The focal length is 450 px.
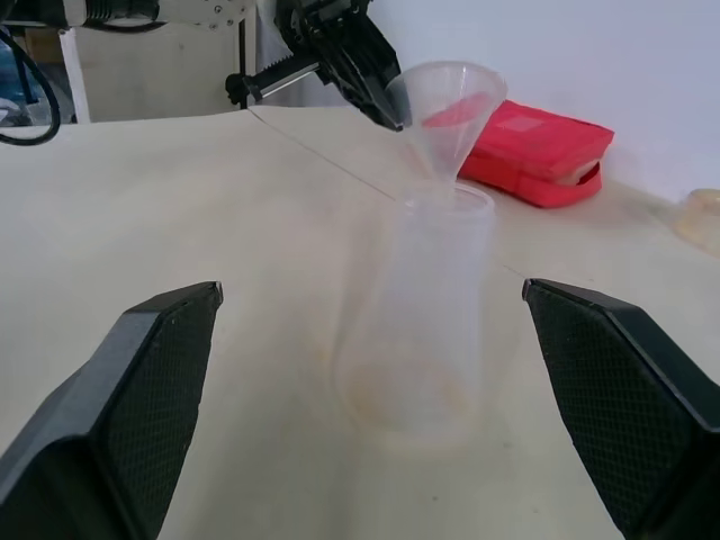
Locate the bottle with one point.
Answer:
(421,326)

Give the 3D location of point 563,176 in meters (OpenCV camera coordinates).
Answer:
(0.275, -0.119, 0.570)

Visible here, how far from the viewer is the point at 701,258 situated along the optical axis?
520mm

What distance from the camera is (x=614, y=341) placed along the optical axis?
6.9cm

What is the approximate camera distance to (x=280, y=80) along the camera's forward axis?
29.4 centimetres

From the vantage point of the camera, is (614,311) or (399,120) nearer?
(614,311)

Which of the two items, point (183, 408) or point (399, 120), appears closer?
point (183, 408)

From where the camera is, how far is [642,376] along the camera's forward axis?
6.3cm

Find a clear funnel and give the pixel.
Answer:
(450, 108)

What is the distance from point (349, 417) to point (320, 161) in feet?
1.46

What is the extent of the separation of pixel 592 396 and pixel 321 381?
0.725 ft

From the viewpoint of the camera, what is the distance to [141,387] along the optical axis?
0.06 m

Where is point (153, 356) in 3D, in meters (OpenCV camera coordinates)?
(-0.030, 0.013, 0.067)

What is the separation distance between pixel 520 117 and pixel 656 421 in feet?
2.36

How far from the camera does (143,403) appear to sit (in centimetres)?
6.4

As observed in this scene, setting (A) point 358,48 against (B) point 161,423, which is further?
(A) point 358,48

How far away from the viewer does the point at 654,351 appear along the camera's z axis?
6.5 cm

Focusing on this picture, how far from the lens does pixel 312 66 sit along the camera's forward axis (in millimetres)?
301

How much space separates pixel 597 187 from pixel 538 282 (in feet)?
2.11
